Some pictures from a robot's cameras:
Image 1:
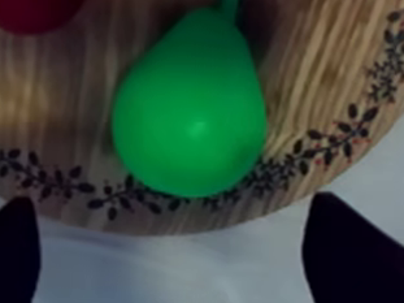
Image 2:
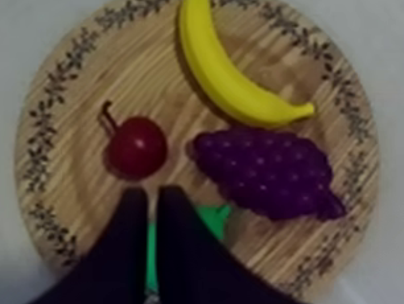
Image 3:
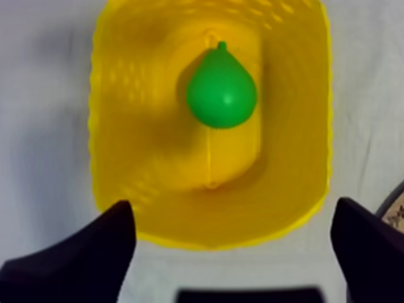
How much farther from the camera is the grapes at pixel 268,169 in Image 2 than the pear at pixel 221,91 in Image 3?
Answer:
131 millimetres
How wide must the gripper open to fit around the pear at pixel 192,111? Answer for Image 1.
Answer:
around 68 millimetres
